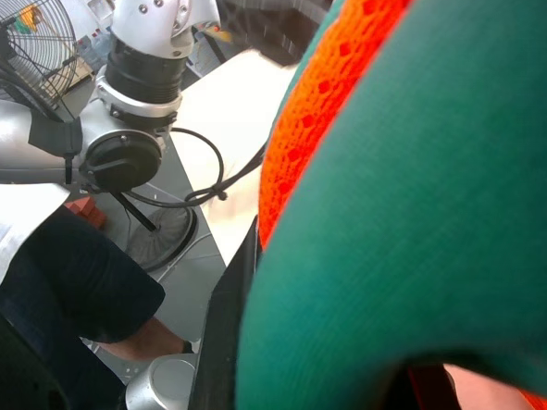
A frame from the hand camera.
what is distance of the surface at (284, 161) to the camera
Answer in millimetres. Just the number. 63
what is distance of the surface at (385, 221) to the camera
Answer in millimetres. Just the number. 48
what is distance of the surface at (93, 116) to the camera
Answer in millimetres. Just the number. 282
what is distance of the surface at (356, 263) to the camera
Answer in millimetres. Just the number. 49
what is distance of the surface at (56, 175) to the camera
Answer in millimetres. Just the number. 291
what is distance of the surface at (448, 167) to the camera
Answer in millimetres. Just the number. 46
